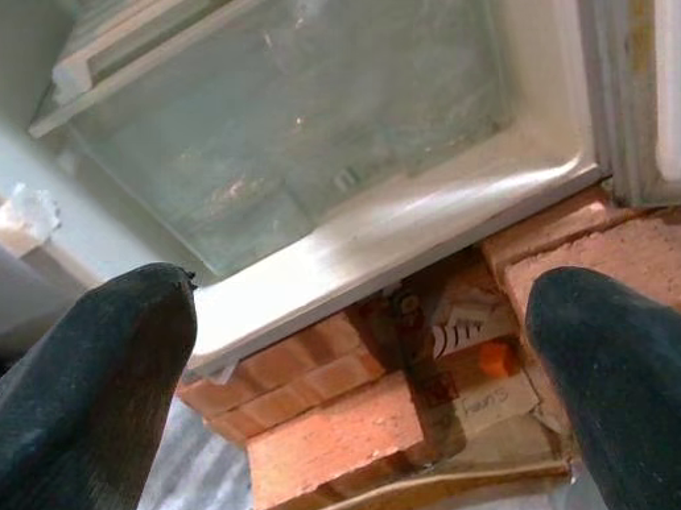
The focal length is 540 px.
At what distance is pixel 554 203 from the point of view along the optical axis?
490mm

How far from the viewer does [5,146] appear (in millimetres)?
389

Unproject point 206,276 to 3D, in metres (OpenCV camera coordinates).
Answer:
(-0.139, 0.022, 0.558)

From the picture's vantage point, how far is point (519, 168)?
1.590ft

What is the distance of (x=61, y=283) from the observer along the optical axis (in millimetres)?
418

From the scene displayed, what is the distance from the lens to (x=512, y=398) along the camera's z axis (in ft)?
1.96

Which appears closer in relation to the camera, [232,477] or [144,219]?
[144,219]

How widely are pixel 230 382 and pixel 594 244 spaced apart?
0.38m

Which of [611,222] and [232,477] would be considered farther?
[232,477]

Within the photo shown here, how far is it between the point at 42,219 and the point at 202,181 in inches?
5.56

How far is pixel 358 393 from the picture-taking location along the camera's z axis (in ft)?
2.02

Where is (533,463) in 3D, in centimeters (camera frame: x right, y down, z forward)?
(19.2, 20.7, 53.5)

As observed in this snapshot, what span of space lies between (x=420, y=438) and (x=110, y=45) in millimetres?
456

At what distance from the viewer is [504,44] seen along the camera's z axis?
0.47 m

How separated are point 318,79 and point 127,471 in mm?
422

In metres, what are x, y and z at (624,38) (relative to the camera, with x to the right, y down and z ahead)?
(0.169, -0.129, 0.323)

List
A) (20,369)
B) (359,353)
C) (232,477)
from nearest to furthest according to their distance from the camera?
(20,369), (359,353), (232,477)

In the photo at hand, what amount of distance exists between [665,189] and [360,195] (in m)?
0.26

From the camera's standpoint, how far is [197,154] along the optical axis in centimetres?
47.4

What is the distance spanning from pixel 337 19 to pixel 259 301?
0.26 meters

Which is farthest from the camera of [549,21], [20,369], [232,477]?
[232,477]

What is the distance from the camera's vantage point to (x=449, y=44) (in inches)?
18.26

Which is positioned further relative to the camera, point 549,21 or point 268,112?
point 268,112
